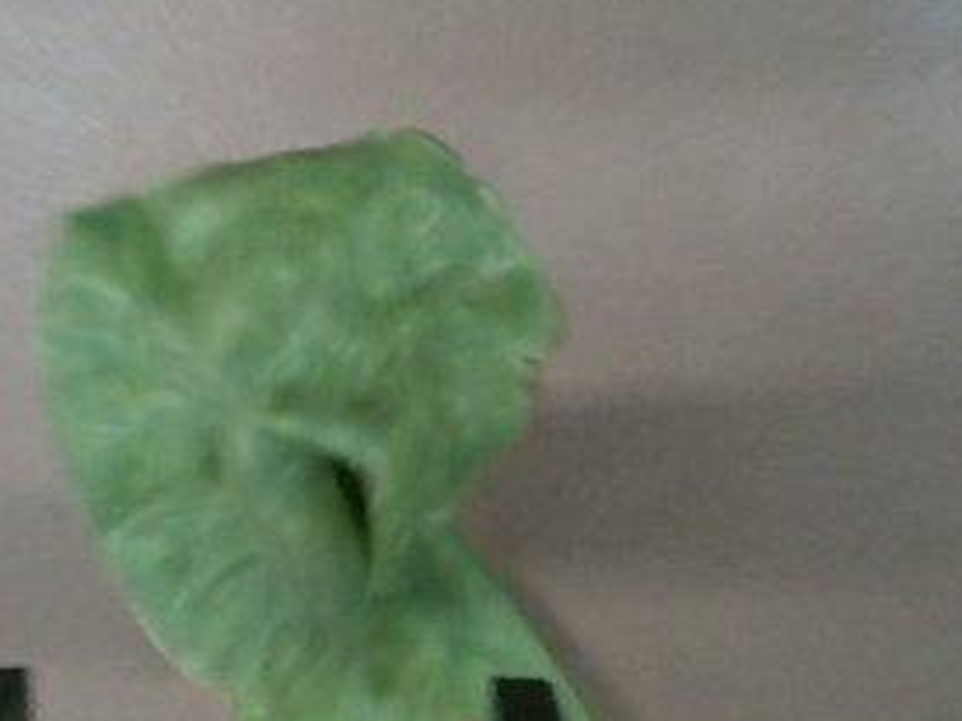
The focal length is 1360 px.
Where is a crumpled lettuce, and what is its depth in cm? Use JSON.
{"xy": [299, 435], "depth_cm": 24.0}
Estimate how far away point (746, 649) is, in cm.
25.1
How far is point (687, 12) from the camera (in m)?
0.233
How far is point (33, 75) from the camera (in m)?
0.240
